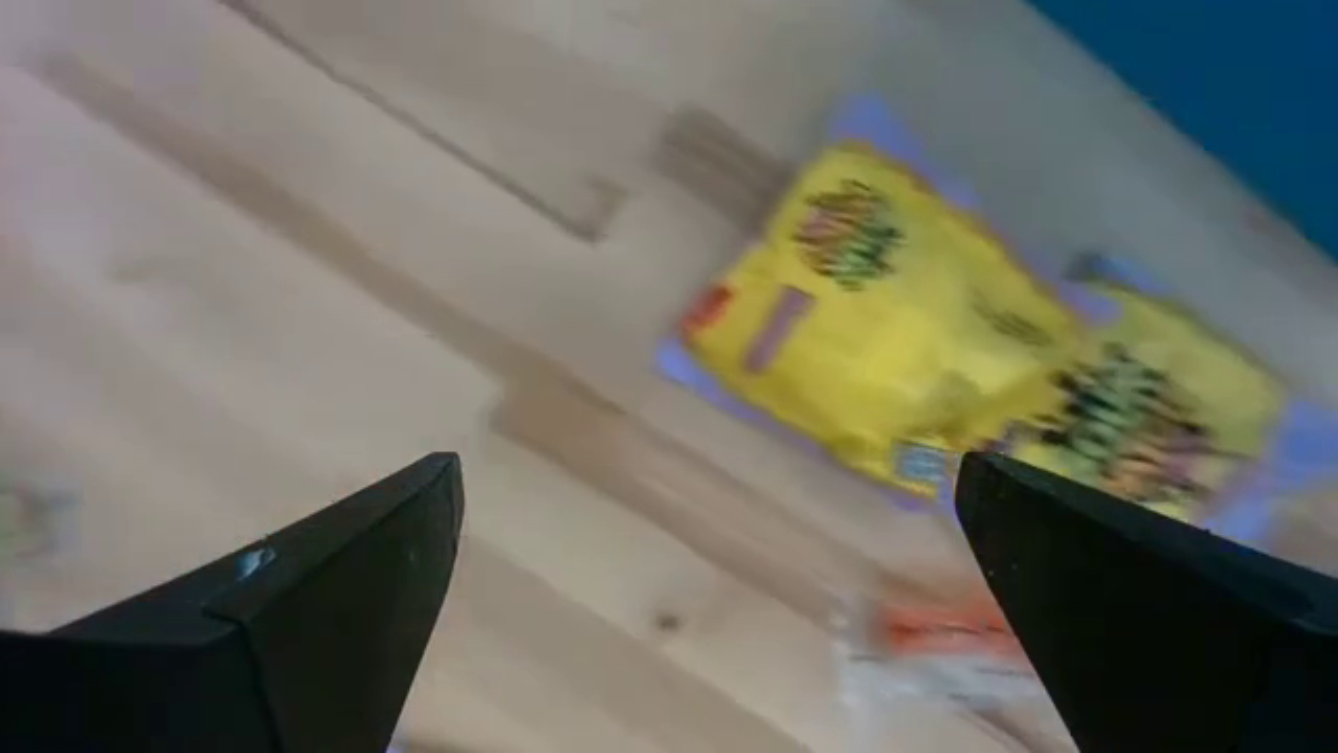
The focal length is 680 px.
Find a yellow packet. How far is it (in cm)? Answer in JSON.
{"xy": [874, 323], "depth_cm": 16.4}
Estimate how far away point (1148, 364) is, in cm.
16.4
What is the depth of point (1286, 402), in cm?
17.1
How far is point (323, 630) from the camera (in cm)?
6.8
